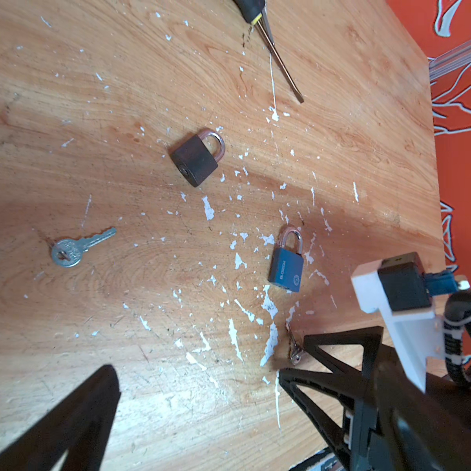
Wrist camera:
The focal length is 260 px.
Suppose a robot labels objects in order along a horizontal pass, and the screwdriver located at (255, 20) gets a later label than the key located at (67, 251). Did it start at the right or left?
[1] right
[2] left
2
Which thirds line could the key located at (67, 251) reach without crossing the centre of the frame: left or right?
[1] left
[2] right
1
Which of the screwdriver located at (255, 20) or the key located at (67, 251) could a straight wire from the camera reach only using the longer length?
[1] the screwdriver
[2] the key
1
